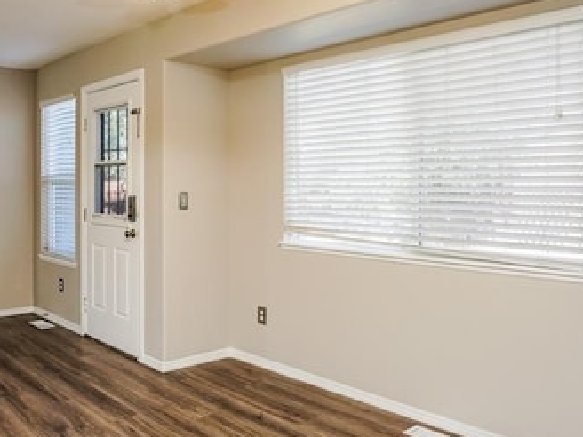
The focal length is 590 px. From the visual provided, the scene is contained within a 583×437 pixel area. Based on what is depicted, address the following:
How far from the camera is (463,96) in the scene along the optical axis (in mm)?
3185

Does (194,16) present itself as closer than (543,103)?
No

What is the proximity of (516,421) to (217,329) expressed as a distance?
2.06 m

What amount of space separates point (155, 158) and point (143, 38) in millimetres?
892

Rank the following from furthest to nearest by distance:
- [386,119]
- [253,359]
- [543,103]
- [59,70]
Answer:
[59,70] → [253,359] → [386,119] → [543,103]

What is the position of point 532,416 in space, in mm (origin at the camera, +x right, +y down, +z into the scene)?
(1096, 921, 2996)

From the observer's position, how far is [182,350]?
410 cm

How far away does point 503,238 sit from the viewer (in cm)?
308

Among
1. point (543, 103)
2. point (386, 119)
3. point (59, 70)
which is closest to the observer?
point (543, 103)

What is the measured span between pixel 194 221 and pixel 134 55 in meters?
1.31

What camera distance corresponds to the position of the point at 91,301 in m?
4.74

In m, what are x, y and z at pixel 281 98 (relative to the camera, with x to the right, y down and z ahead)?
(-0.08, -0.81, 3.97)

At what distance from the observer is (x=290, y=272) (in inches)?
157

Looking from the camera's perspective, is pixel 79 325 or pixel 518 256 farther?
pixel 79 325

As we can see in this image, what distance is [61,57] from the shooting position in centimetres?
496

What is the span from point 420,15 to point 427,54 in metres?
0.29

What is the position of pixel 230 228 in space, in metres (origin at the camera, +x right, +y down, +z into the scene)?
(-0.47, 0.07, 4.36)

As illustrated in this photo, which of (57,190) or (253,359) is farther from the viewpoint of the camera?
(57,190)

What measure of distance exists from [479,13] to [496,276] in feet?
4.27

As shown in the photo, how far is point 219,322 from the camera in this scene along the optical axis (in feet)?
14.3

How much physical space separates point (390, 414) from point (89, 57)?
11.5ft

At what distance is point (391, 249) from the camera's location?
139 inches

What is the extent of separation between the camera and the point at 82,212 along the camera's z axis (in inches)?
190
